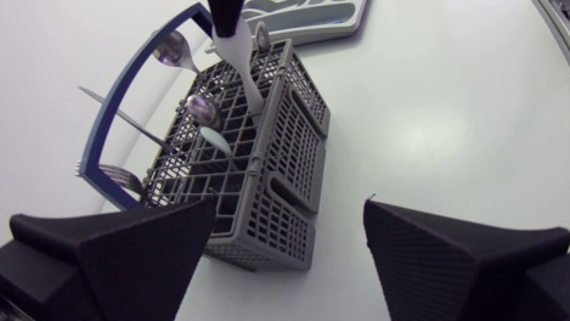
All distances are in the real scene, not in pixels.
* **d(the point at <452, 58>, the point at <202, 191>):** 33.8 centimetres
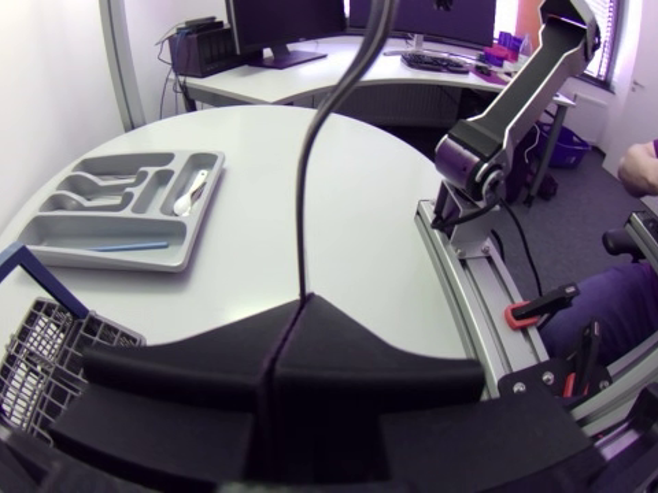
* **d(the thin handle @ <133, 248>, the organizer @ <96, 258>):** 7.2 centimetres
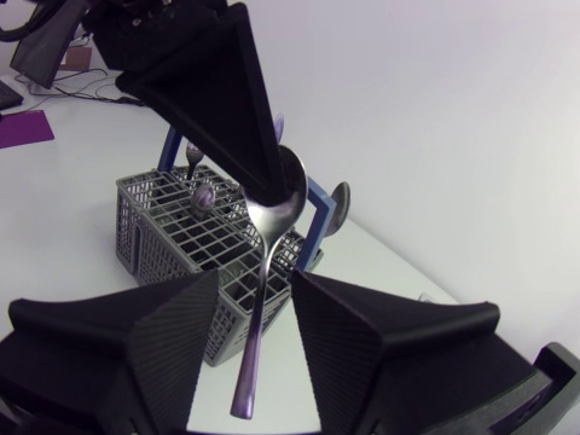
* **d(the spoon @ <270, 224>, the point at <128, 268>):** 27.2 centimetres
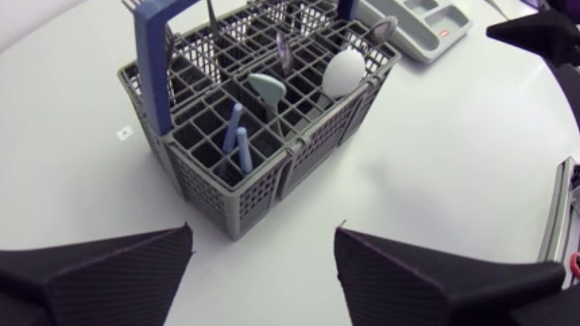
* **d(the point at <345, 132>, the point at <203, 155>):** 17.3 centimetres
